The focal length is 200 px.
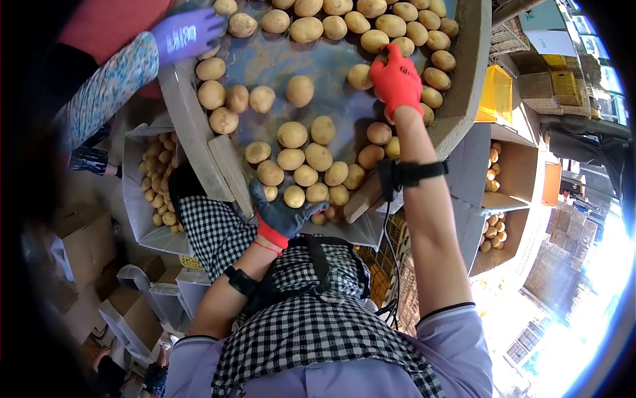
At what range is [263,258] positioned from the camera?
1.159 feet

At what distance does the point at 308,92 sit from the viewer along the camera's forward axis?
1.043 ft

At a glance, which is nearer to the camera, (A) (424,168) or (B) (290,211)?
(A) (424,168)

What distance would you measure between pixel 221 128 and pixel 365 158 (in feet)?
0.954

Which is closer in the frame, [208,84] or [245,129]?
[208,84]

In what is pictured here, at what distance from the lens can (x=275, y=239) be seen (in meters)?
0.372

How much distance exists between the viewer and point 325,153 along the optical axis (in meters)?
0.394

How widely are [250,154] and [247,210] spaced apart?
107mm

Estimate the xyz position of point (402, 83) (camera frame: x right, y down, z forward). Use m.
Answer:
(0.114, -0.165, 0.265)

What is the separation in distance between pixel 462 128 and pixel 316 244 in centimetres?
40.7

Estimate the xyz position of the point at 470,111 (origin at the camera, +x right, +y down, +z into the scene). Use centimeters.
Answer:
(28.6, -16.0, 31.1)

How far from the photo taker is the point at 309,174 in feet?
1.375

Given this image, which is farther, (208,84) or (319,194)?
(319,194)

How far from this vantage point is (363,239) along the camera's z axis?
0.655m

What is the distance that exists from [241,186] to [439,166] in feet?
1.122

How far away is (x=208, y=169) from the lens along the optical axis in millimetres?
288

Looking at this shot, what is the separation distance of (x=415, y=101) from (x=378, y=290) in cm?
97.8

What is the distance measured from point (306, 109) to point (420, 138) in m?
0.231

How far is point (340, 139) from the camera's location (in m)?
0.428

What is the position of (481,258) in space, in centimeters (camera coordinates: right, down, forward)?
(60.8, 26.5, 60.5)

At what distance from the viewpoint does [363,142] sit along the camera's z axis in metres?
0.438

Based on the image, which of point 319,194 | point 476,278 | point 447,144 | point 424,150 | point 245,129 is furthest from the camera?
point 476,278

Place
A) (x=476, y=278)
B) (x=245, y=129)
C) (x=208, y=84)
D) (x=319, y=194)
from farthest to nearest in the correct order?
(x=476, y=278)
(x=319, y=194)
(x=245, y=129)
(x=208, y=84)
